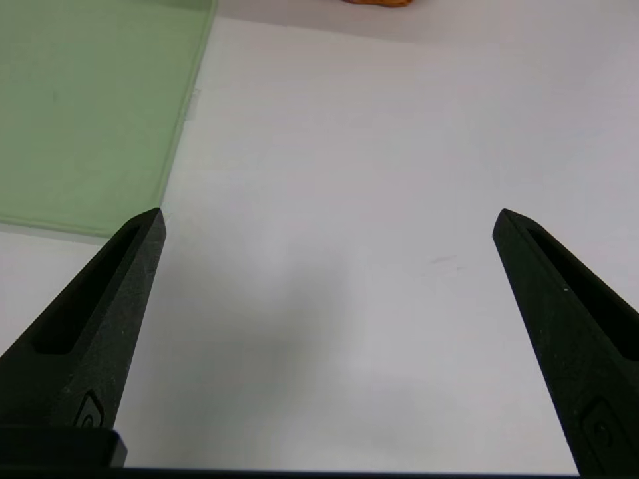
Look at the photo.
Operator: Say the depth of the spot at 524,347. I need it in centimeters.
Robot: It's roughly 29 cm from the lens.
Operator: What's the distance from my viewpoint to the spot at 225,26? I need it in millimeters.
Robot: The spot at 225,26 sits about 364 mm away.
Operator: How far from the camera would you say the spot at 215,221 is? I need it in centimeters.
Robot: The camera is 30 cm from the spot at 215,221.
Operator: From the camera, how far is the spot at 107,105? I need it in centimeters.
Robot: Its depth is about 32 cm.
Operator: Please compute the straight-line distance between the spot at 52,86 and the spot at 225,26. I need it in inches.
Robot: About 6 in.
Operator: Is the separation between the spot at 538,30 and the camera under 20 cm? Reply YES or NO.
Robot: NO
